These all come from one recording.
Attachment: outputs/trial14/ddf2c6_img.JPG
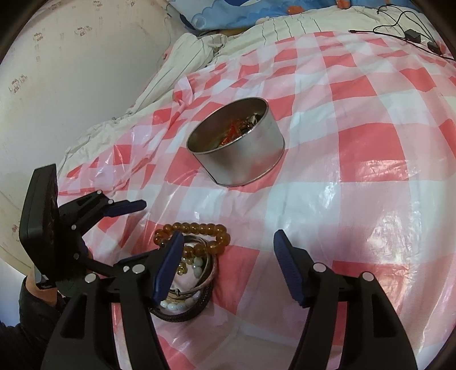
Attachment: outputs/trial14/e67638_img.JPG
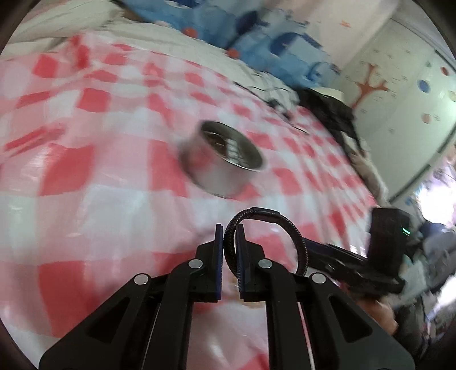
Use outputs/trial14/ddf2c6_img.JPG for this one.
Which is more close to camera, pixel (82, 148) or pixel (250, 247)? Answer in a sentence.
Pixel (250, 247) is closest.
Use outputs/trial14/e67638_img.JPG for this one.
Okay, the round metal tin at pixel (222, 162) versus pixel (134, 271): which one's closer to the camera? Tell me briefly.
Pixel (134, 271).
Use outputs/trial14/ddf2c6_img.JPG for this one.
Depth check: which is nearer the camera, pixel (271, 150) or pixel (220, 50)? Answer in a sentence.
The closer one is pixel (271, 150).
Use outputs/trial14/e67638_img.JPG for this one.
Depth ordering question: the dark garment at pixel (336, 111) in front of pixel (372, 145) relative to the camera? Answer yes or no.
yes
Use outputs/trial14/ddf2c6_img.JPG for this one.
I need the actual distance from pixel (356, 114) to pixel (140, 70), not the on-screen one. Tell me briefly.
Close to 115.8 cm.
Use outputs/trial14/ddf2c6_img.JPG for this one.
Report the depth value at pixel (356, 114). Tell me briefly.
Estimated at 12.2 cm.
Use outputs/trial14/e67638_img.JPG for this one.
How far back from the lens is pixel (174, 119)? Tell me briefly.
About 24.7 cm.
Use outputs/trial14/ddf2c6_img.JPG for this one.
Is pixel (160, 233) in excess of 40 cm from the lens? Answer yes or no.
no
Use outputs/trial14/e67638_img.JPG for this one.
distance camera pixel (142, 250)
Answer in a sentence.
I'd say 11.2 cm.
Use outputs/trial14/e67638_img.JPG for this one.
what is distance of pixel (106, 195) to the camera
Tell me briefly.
Estimated at 11.2 cm.
